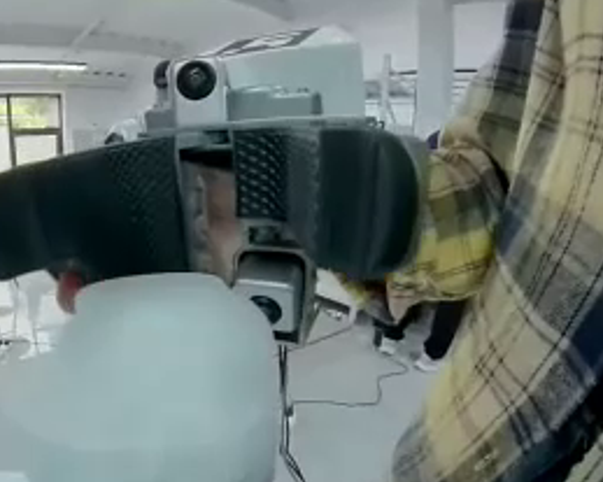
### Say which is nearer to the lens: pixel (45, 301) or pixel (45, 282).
Pixel (45, 301)

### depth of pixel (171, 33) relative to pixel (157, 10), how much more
0.76 m

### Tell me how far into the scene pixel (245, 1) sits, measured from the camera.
3.34 m

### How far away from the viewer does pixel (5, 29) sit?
2.99 m

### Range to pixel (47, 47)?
3.46 m

